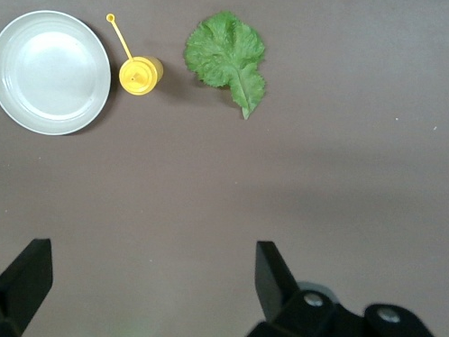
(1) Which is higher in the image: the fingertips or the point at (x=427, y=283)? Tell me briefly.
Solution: In the image, the fingertips appear higher than the point at (x=427, y=283).
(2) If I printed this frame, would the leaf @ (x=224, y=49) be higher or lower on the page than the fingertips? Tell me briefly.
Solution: In the frame, the leaf @ (x=224, y=49) appears higher than the fingertips.
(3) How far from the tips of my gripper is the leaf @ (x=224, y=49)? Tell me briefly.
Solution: Estimated at 0.429 meters.
